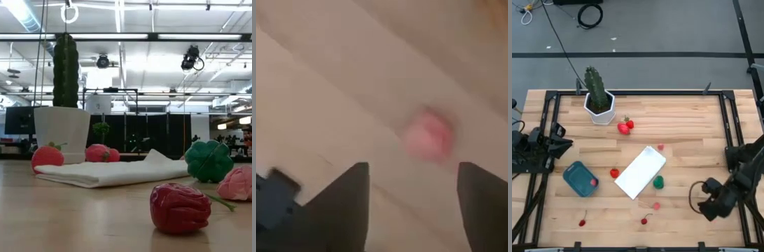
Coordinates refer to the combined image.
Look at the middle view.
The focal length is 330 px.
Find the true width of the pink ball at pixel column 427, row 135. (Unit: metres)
Around 0.029 m
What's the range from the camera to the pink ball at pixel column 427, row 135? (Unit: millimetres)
Around 195 mm
